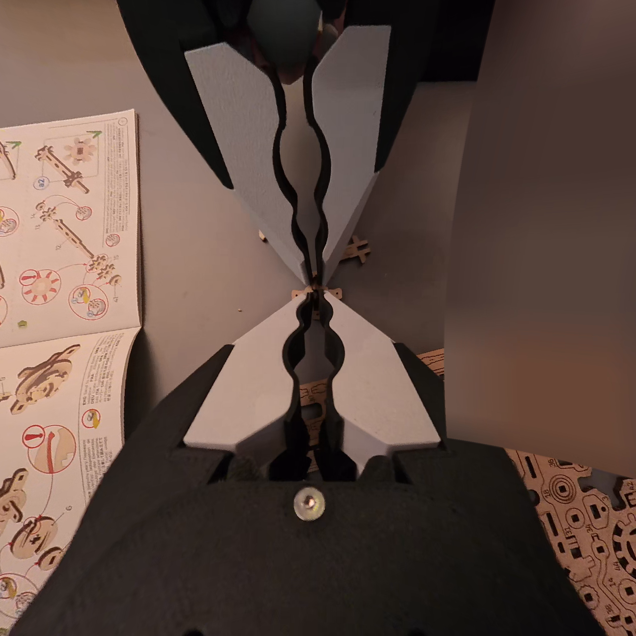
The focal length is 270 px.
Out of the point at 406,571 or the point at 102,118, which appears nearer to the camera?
the point at 406,571

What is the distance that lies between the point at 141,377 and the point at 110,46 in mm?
244

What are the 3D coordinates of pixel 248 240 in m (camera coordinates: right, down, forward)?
(-0.043, -0.048, 0.166)

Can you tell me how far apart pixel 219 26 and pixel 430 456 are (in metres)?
0.136

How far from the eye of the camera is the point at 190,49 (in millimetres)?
82

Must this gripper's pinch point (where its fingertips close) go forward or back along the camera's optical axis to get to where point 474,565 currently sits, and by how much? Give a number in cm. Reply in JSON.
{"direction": "back", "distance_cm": 11.0}

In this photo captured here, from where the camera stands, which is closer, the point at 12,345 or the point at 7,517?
the point at 7,517

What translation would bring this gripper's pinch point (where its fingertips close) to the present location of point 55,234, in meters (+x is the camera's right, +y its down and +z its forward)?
(-0.162, -0.037, 0.012)

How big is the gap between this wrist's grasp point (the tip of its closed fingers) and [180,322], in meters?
0.082

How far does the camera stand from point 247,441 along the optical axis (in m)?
0.065

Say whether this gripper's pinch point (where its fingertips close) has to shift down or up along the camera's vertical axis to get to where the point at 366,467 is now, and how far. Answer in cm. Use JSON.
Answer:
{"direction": "down", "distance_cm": 4.7}

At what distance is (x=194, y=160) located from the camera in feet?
0.581

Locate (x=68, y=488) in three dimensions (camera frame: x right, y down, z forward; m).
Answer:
(-0.117, 0.080, 0.125)

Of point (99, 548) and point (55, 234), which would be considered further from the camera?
point (55, 234)

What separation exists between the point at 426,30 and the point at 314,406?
0.155 m

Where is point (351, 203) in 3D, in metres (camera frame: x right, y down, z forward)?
(0.015, -0.050, 0.116)

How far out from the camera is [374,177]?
0.361ft

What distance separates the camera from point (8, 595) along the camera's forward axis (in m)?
0.123

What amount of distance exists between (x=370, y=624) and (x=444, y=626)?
0.010 metres

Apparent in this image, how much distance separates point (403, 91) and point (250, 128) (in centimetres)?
5.4

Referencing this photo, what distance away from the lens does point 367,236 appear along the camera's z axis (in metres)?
0.166

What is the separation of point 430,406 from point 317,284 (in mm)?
98

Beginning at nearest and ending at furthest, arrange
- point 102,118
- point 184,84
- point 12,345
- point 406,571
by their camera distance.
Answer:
point 406,571, point 184,84, point 12,345, point 102,118

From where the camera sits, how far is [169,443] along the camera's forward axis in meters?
0.065

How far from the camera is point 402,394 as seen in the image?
76 millimetres

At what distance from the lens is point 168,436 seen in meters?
0.066

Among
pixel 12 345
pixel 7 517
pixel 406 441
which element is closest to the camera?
pixel 406 441
